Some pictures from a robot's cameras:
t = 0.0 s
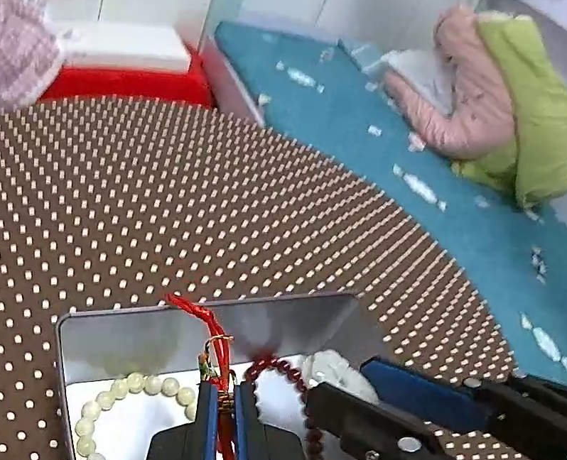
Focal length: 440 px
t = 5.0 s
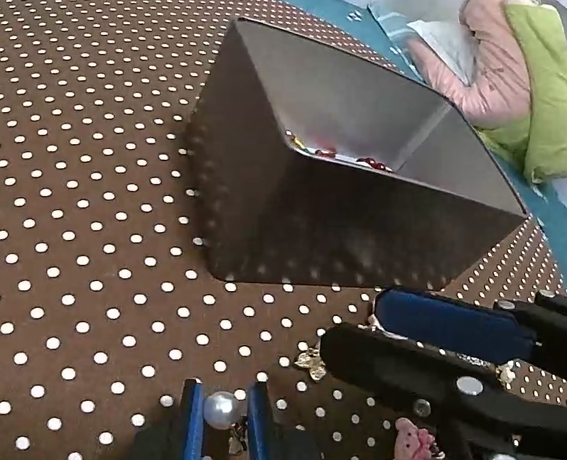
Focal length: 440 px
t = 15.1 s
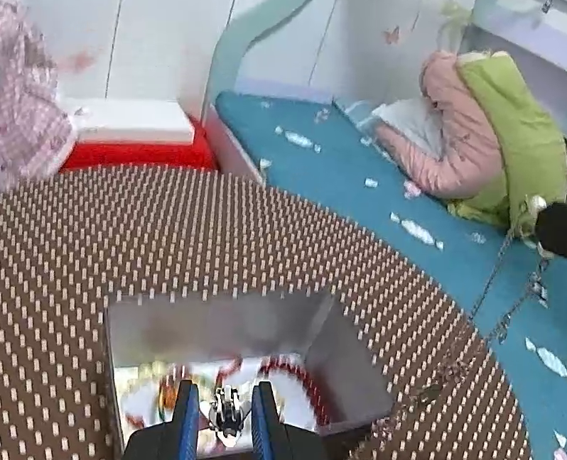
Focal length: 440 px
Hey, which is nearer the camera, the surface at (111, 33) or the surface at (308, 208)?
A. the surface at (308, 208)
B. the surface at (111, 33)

A.

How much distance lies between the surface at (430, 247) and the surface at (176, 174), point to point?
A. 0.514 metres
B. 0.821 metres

B.

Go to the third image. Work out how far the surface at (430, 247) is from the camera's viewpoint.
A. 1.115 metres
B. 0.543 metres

A.

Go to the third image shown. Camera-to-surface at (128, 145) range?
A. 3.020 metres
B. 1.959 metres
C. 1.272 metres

C.

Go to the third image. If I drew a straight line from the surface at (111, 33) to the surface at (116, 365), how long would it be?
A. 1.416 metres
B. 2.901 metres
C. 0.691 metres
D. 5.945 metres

A.

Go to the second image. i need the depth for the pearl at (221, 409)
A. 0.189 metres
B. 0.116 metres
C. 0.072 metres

B.

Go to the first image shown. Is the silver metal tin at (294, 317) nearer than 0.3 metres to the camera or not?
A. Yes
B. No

A.

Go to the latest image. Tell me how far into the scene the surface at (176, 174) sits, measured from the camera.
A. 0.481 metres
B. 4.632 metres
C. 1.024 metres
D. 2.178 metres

A.

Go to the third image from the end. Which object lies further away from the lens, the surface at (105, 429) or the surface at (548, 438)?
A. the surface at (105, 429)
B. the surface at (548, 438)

A.

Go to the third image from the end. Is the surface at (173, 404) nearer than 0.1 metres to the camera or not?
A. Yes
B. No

B.

